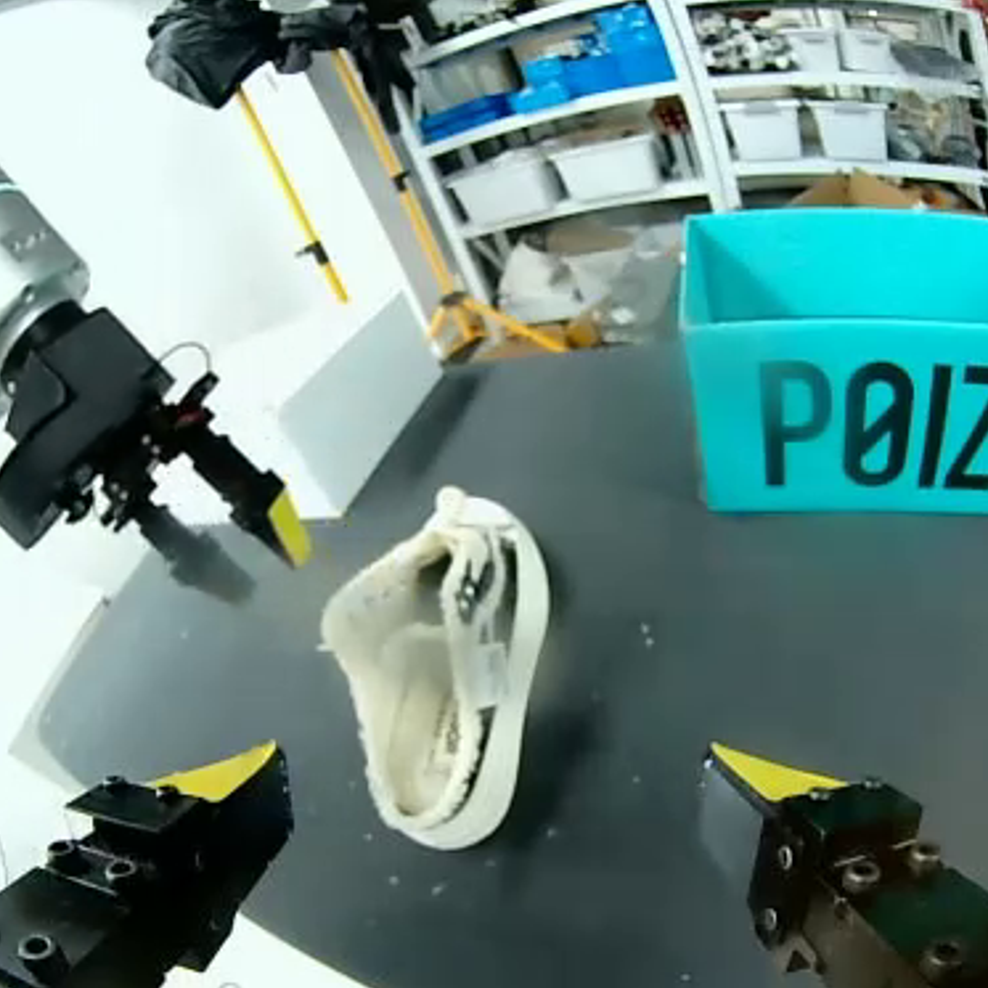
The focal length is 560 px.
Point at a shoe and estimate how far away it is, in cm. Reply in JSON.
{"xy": [456, 597], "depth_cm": 32.5}
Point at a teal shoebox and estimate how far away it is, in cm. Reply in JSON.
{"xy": [886, 358], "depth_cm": 26.4}
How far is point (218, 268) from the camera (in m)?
1.535
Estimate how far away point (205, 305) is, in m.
1.529
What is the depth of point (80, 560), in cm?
124.8
